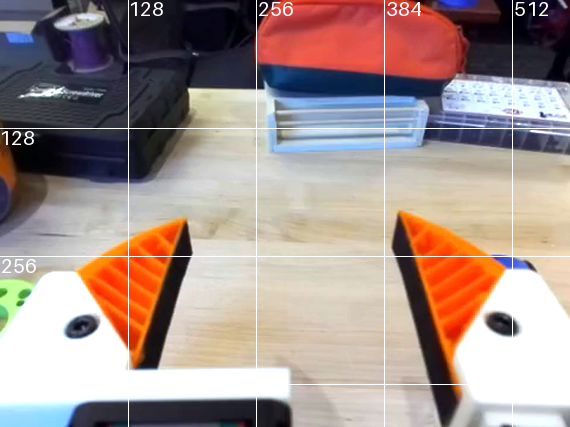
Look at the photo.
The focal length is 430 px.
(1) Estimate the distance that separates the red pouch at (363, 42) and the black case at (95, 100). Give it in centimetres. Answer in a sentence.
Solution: I'd say 30.6 cm.
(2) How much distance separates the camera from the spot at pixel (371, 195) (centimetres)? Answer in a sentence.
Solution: It's roughly 45.1 cm from the lens.
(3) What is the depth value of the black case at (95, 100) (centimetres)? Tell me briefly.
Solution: Estimated at 48.6 cm.
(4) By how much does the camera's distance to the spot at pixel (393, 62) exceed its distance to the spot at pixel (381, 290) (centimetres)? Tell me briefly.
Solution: Close to 12.0 cm.
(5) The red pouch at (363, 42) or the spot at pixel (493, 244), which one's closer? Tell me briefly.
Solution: The spot at pixel (493, 244).
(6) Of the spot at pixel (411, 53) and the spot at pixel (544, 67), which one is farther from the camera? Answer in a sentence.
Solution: The more distant is the spot at pixel (544, 67).
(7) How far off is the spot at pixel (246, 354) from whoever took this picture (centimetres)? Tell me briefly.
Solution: Close to 31.7 cm.
